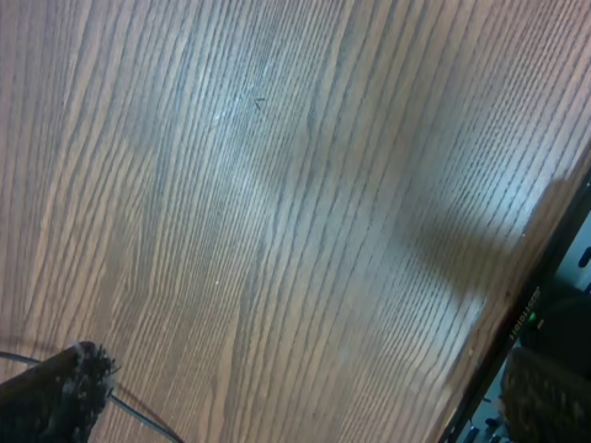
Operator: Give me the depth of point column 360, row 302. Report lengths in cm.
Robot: Around 31.7cm.
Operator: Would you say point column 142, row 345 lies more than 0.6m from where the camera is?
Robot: nope
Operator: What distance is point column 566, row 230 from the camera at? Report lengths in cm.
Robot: Maybe 28.2cm.
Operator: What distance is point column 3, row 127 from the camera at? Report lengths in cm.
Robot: It's 29.7cm away.
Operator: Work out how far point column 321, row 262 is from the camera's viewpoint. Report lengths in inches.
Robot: Depth: 12.2in.
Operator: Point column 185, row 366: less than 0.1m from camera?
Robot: nope
